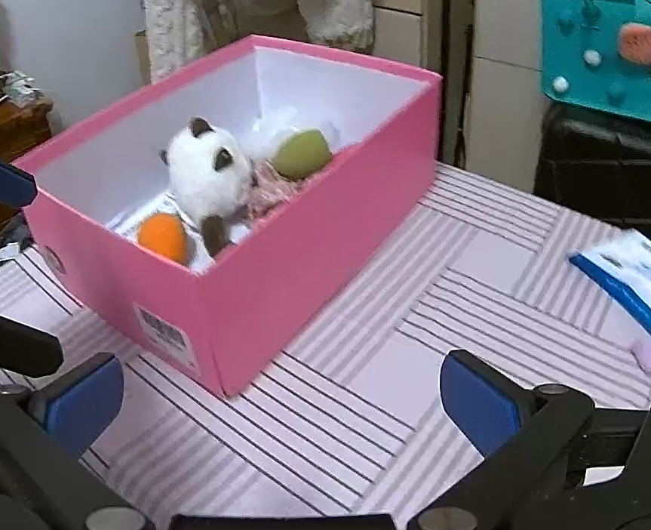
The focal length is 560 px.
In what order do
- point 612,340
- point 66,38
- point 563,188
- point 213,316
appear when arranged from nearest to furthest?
point 213,316
point 612,340
point 563,188
point 66,38

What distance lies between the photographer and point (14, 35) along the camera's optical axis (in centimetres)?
124.3

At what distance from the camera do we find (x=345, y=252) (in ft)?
1.299

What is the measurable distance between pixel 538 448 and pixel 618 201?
0.957 m

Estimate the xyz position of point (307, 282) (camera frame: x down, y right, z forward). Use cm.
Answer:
(1.1, -1.2, 36.3)

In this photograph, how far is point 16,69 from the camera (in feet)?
4.226

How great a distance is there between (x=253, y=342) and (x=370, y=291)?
0.112 meters

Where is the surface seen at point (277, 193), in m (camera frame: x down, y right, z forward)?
(-0.055, -0.036, 0.431)

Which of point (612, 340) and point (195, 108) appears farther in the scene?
point (195, 108)

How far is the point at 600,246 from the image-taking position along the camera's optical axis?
417 millimetres

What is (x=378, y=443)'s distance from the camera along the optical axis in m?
0.318

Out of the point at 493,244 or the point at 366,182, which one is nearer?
the point at 366,182

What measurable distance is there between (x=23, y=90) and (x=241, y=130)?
78.6 cm

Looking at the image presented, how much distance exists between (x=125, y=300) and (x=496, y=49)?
39.54 inches

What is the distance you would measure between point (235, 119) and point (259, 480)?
370 mm

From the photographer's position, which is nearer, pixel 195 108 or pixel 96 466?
pixel 96 466

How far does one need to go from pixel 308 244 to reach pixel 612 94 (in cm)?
75.9

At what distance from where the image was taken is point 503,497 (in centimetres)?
6.2

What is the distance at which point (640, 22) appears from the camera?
29.00 inches

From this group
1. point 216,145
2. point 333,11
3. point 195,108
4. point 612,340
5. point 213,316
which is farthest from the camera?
point 333,11

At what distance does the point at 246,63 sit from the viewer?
53.0cm

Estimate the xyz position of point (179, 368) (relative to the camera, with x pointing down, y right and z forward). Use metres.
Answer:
(0.068, -0.093, 0.351)

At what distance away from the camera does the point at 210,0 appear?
1.452 m
